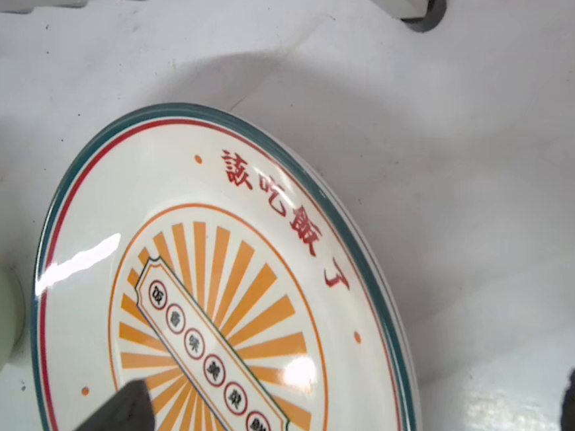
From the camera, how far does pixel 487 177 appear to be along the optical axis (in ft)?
0.442

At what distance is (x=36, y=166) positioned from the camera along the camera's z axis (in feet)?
0.950

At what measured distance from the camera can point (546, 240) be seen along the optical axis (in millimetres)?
127

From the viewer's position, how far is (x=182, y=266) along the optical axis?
205mm

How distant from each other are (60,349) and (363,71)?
0.634 feet

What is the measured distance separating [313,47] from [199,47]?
6.2cm

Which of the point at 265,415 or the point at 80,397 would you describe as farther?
the point at 80,397

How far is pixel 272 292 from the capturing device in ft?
0.580

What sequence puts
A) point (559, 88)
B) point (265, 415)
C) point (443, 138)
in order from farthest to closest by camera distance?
1. point (265, 415)
2. point (443, 138)
3. point (559, 88)

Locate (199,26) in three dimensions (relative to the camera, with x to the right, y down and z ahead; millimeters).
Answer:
(-39, -82, 201)

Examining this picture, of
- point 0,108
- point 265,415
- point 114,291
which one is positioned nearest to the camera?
point 265,415

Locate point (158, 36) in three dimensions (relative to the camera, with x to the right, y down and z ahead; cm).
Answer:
(-6.1, -8.2, 21.7)

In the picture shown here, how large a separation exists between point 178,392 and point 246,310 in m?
0.056

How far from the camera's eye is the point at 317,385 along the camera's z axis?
16.8 cm

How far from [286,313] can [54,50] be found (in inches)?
8.03

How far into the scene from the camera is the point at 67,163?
0.271 m

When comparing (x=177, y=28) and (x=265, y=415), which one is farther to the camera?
(x=177, y=28)

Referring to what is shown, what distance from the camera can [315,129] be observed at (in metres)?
0.171

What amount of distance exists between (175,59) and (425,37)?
0.123 meters

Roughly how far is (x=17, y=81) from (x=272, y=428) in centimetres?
24.8

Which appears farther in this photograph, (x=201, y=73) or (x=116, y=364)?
(x=116, y=364)

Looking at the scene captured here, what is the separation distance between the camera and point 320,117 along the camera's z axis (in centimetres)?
16.9

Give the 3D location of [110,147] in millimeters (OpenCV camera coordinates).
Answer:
(-72, -29, 197)
